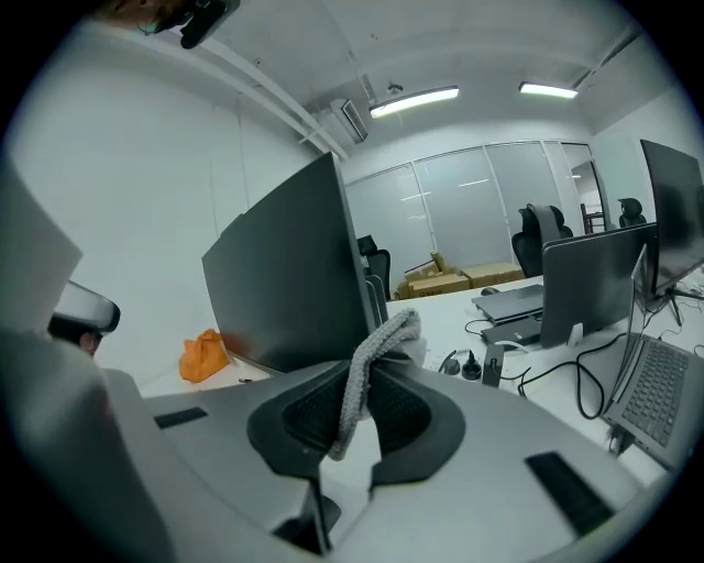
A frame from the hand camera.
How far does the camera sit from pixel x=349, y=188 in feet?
Roughly 8.7 ft from the viewpoint.
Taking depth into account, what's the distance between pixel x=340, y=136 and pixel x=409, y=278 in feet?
It's about 8.2 ft.
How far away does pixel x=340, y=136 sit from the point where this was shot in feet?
It's about 7.1 ft away.
